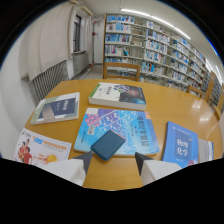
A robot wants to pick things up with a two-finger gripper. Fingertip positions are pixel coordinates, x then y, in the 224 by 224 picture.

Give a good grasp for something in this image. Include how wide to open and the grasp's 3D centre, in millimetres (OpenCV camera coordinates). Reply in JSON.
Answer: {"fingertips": [[97, 136], [120, 153]], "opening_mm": 86, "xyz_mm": [-11, 93, 241]}

